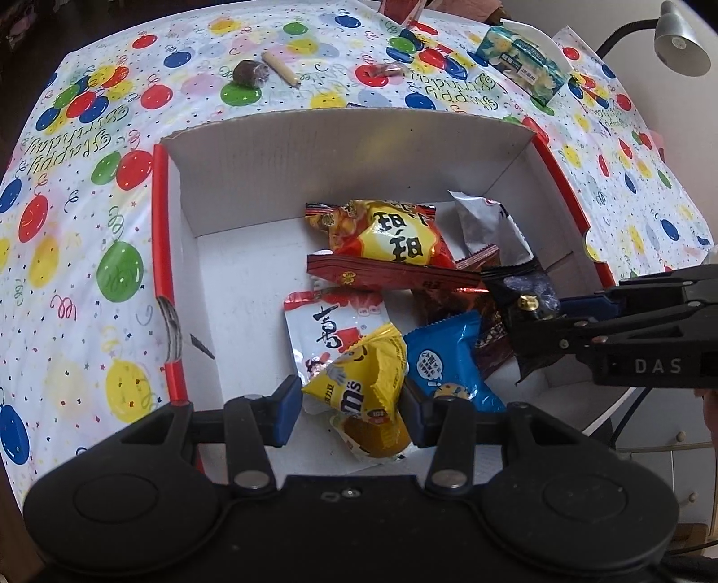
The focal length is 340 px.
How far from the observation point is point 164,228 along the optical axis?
0.135 metres

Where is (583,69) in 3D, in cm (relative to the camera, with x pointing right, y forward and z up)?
(57.7, 52.3, 58.8)

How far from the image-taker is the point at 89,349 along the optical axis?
0.195 m

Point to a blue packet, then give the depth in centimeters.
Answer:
(444,358), 20.4 centimeters

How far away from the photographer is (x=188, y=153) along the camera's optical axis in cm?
16.1

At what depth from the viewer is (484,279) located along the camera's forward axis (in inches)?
7.37

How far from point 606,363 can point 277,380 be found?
19.8cm

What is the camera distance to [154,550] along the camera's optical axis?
0.036 m

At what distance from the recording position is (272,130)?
17.2 centimetres

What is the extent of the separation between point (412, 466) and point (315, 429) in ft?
0.248

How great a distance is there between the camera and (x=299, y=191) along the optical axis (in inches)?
9.20

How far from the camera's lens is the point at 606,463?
52 mm

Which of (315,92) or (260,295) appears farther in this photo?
(315,92)

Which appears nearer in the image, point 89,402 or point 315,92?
point 89,402

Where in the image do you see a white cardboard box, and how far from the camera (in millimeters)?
(340, 148), 204 millimeters

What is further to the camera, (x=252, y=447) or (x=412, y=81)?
(x=412, y=81)

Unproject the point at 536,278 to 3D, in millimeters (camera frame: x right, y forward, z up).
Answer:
(112, 182, 16)

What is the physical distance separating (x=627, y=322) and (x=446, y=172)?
0.194 metres

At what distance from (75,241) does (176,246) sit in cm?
17.4

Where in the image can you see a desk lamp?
(678, 41)
